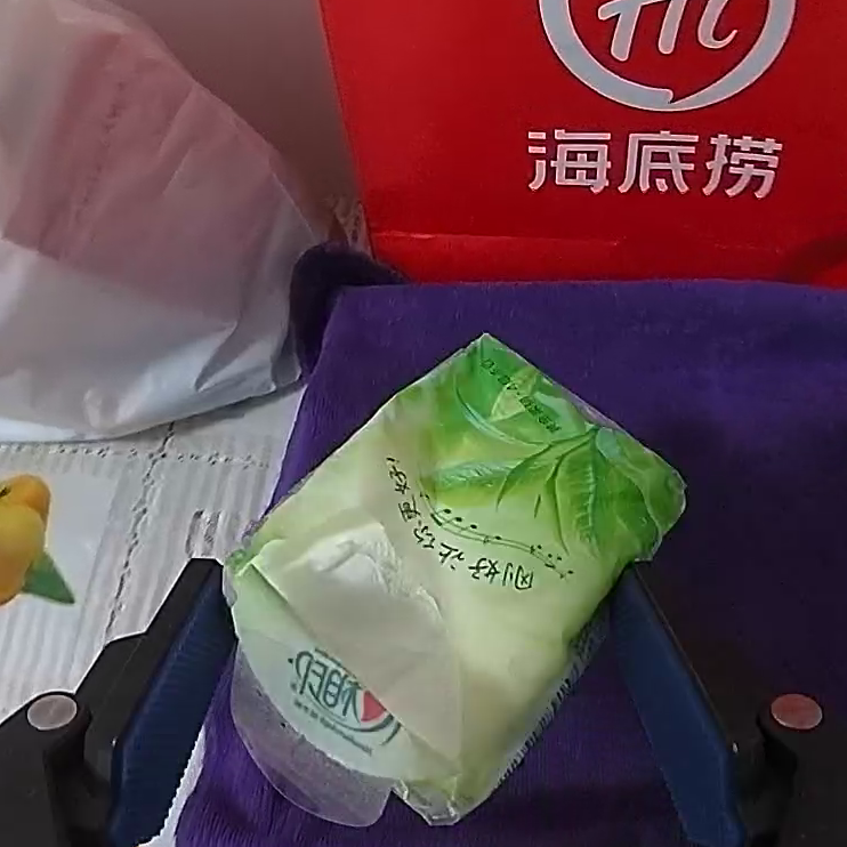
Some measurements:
Query: Q: distance between the white plastic bag at pixel (49, 240) and the soft green plastic tissue pack at pixel (418, 596)?
Result: 15.1 centimeters
Query: If I'm looking through this camera, how far away is the white plastic bag?
Result: 18.0 centimeters
Query: Is the soft green plastic tissue pack's width under 3.2 centimeters?
Result: no
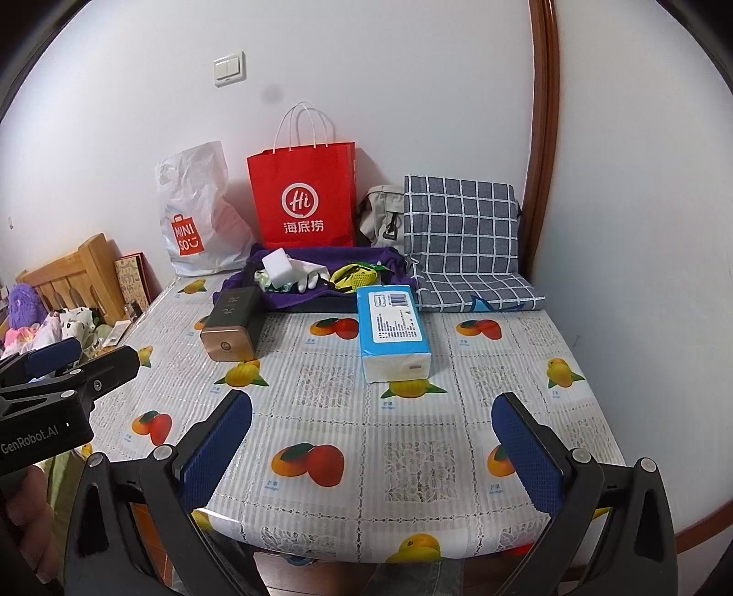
Query: Q: distance between the grey bag at pixel (383, 203) and the grey checked cushion at pixel (462, 226)?
Result: 18.6 centimeters
Query: If I'm looking through this camera, how far away is the grey bag at pixel (383, 203)?
Result: 61.5 centimeters
Query: Is the blue tissue pack's width under 6 centimeters?
Result: no
